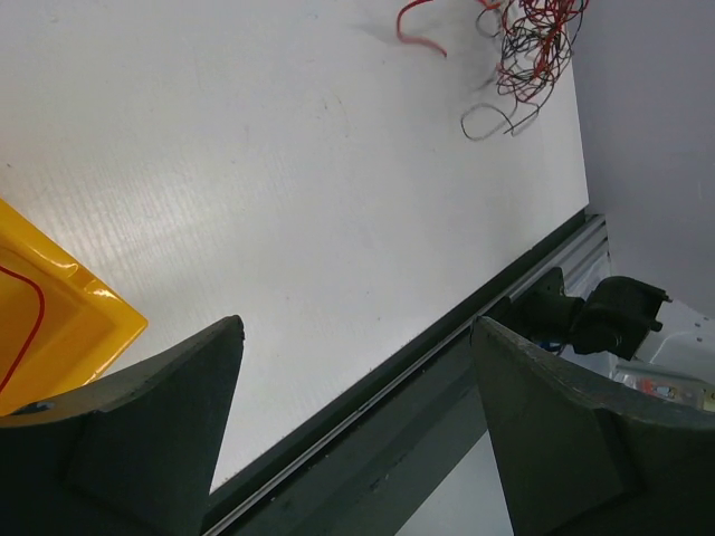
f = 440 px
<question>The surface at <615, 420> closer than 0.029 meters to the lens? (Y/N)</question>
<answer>N.</answer>
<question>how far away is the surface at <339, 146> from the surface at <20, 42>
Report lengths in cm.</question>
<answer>21.3 centimeters.</answer>
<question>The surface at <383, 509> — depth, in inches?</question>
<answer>16.3 inches.</answer>
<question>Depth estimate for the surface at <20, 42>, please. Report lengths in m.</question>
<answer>0.226 meters.</answer>
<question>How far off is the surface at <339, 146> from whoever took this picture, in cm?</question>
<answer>36.7 centimeters.</answer>
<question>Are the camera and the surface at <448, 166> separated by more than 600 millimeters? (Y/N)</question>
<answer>N.</answer>
